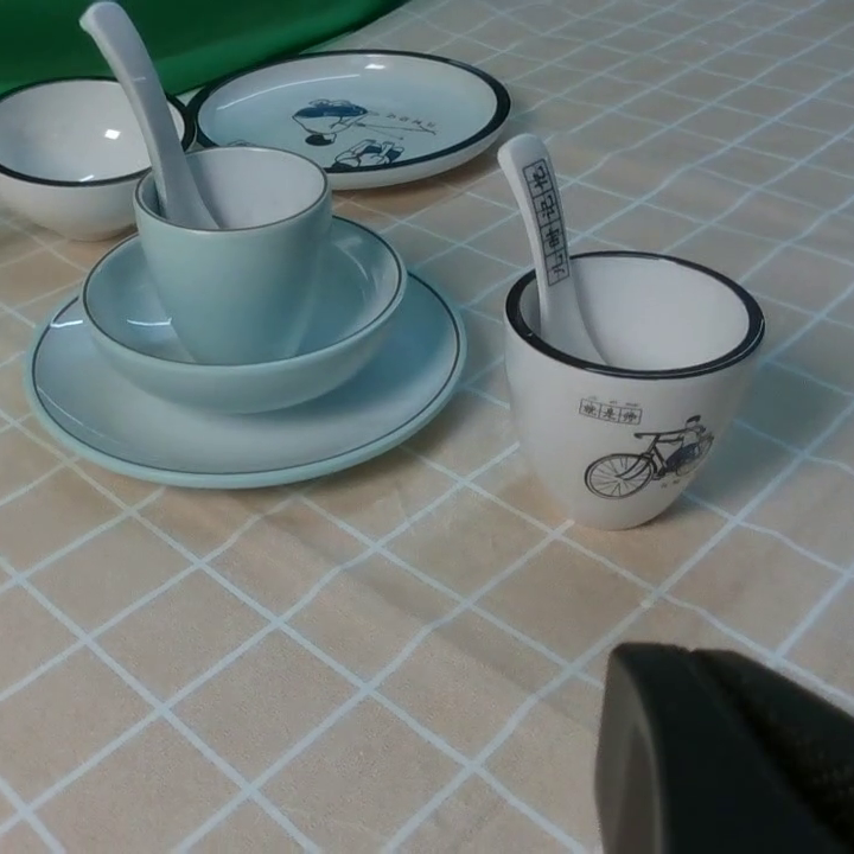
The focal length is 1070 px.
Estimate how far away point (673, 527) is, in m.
0.368
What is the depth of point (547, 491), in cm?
37.6
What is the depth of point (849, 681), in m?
0.314
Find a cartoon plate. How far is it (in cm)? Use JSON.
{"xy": [388, 114], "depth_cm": 65.7}
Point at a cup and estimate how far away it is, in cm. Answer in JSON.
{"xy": [625, 419], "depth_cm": 31.8}
